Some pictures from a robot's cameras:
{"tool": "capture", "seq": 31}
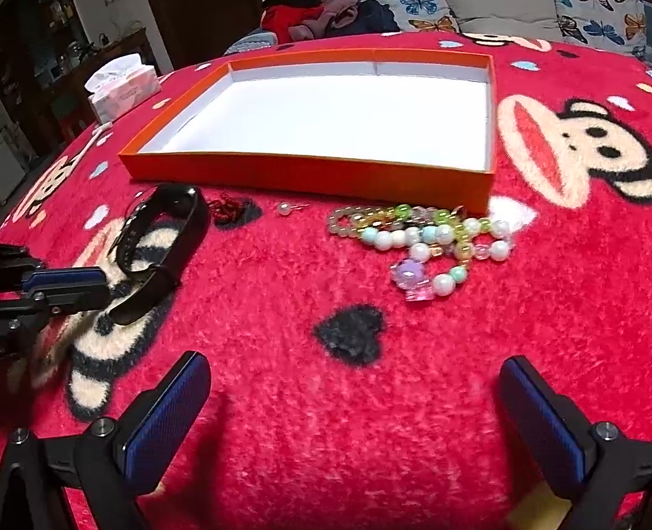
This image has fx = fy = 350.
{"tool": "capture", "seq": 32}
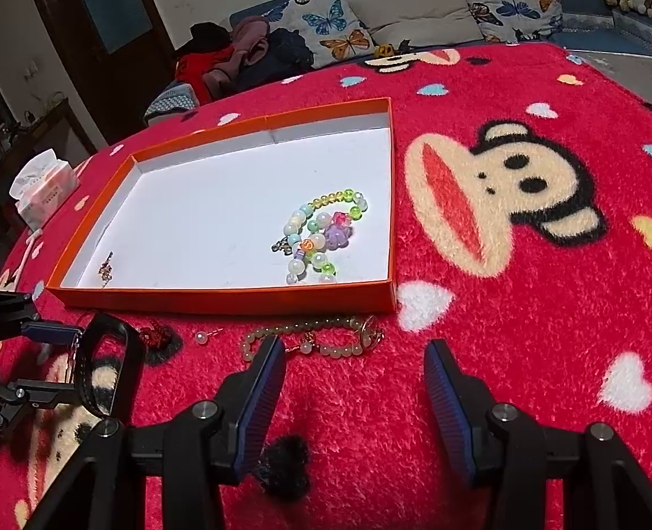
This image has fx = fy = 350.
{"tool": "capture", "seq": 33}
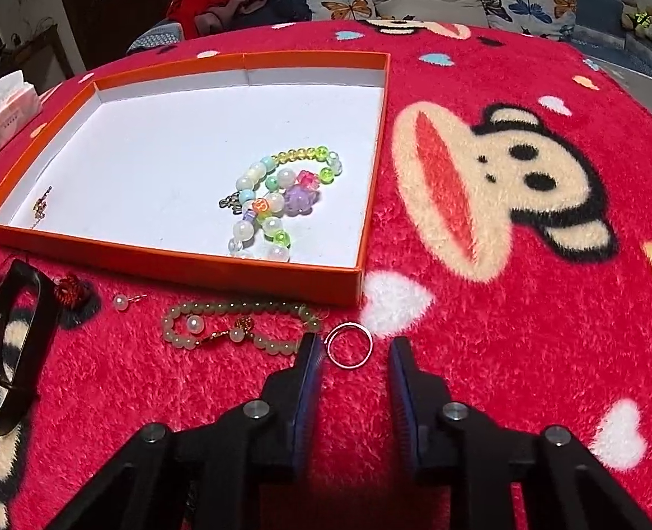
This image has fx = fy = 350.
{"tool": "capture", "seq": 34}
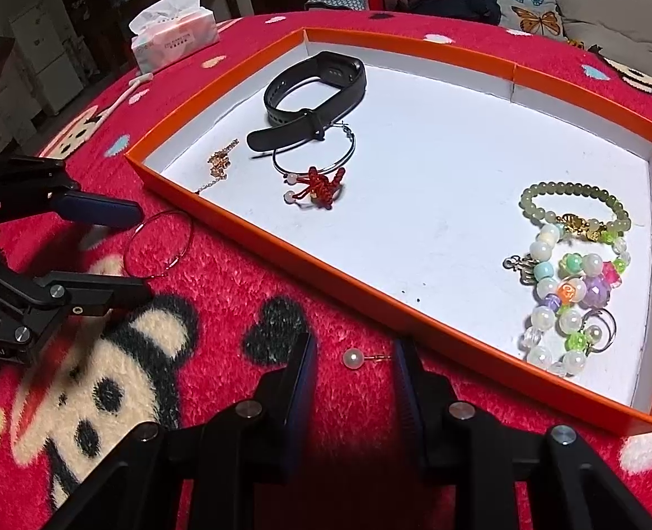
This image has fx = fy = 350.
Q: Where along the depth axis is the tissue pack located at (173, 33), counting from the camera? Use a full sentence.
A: The estimated depth of the tissue pack located at (173, 33) from the camera is 29.4cm.
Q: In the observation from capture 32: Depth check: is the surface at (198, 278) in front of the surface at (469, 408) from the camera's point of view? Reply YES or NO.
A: NO.
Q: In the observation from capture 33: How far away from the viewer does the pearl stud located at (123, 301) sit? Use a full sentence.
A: The pearl stud located at (123, 301) has a depth from the camera of 12.7cm.
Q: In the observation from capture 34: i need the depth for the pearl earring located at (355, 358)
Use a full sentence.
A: The distance between the lens and the pearl earring located at (355, 358) is 10.7cm.
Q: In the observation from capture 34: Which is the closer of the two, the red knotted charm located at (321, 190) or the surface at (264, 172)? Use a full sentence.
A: Between the red knotted charm located at (321, 190) and the surface at (264, 172), the one that comes first in depth is the red knotted charm located at (321, 190).
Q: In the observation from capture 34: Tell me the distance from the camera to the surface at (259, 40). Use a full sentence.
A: The camera sees the surface at (259, 40) at a depth of 30.3cm.
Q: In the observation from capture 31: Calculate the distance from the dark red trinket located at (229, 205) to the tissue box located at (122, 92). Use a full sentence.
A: In the real scene, the dark red trinket located at (229, 205) and the tissue box located at (122, 92) are separated by 36.4cm, point to point.
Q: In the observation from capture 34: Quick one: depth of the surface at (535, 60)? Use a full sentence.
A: Seen from the camera, the surface at (535, 60) lies at a depth of 19.7cm.
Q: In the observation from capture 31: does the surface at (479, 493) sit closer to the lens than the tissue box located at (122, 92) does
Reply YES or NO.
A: YES.
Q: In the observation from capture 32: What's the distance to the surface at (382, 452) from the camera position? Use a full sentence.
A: By my estimate, the surface at (382, 452) is 11.3cm from the camera.
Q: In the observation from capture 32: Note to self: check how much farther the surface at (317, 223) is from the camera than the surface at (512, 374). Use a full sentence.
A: Seen from the camera, the surface at (317, 223) lies further off than the surface at (512, 374) by about 6.6cm.
